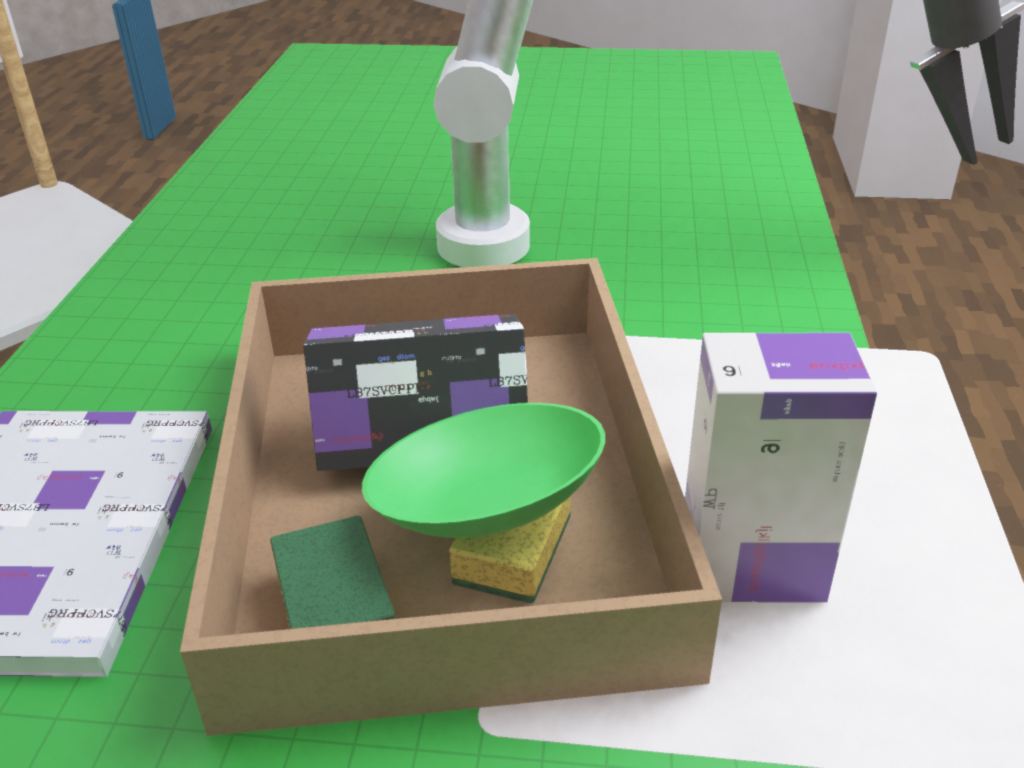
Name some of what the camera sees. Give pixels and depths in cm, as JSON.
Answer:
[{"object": "box", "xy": [776, 459], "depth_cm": 59.7}]

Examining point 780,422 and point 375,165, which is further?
point 375,165

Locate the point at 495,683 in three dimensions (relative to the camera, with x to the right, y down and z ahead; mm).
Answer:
(-10, 175, 596)

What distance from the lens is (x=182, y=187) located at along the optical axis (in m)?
1.209

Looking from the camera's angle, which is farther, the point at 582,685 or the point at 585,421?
the point at 585,421

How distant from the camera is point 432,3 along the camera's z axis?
13.741ft

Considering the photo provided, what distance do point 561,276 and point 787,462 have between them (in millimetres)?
348

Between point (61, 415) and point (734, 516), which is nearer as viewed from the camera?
point (734, 516)

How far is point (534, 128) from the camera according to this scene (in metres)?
1.338

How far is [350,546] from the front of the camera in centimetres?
66.0

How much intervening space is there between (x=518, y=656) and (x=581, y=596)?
10.0 centimetres

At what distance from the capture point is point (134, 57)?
9.618 feet

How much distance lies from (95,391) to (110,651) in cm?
30.9

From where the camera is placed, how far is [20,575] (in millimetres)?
676

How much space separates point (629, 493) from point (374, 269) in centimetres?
41.6

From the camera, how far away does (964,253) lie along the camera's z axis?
7.950 ft

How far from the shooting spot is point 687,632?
1.928 ft

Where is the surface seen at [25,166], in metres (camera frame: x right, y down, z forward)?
(-1.404, -0.628, 2.938)
